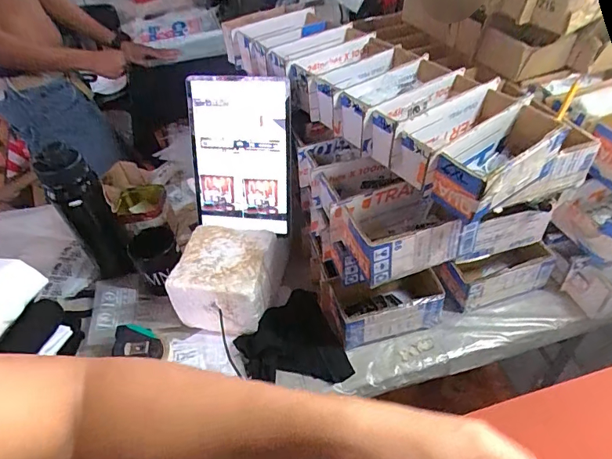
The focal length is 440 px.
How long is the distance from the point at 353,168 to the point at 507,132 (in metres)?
0.210

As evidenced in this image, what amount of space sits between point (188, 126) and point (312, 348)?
81.8 centimetres

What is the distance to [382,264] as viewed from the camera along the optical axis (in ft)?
1.736

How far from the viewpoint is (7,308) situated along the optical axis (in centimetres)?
52.3

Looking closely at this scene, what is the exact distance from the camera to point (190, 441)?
1.004 ft

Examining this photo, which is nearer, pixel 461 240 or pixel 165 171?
pixel 461 240

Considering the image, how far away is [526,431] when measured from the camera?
1.395 feet

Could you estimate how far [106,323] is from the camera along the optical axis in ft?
2.403

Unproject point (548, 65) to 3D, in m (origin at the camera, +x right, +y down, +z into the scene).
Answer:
(0.417, -0.282, 0.749)

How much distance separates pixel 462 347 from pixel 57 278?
2.374 feet

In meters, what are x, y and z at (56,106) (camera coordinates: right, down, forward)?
(-0.736, -0.363, 1.285)

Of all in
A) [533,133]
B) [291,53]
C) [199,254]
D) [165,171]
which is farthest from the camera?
[165,171]

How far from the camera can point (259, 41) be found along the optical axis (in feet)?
2.615

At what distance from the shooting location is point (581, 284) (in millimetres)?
672

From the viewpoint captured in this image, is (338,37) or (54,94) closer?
(338,37)

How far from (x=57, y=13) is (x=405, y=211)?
4.985ft

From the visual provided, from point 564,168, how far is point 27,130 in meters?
1.439

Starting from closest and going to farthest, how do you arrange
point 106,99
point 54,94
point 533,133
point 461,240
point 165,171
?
1. point 461,240
2. point 533,133
3. point 165,171
4. point 54,94
5. point 106,99

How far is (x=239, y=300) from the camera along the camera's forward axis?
0.646m

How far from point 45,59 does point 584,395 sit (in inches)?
56.62

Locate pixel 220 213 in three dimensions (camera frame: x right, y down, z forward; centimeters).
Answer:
(-14.5, -2.7, 74.2)

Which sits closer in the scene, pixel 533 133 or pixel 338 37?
pixel 533 133

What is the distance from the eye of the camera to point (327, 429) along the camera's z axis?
0.293 metres
